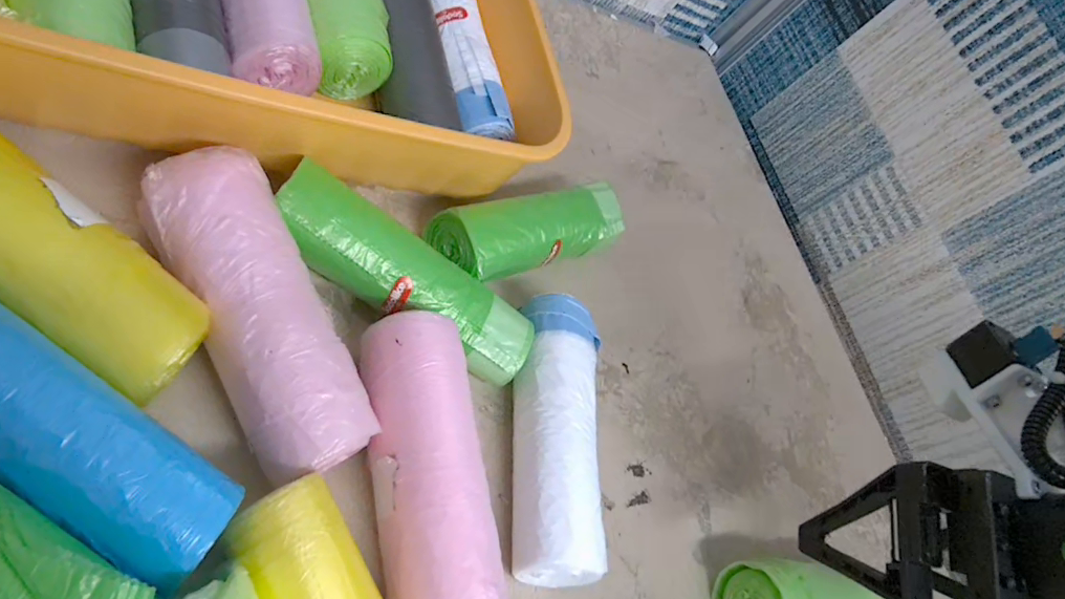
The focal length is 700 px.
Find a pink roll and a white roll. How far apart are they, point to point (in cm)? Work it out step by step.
Pink roll: at (217, 231), depth ≈ 28.6 cm
White roll: at (560, 510), depth ≈ 34.0 cm
Offset across the image ≈ 18.7 cm
Depth offset = 34.0 - 28.6 = 5.4 cm
Distance = √(offset across the image² + depth offset²) = √(18.7² + 5.4²) = 19.5 cm
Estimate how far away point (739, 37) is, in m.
0.784
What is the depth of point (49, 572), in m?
0.206
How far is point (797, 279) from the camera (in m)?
0.662
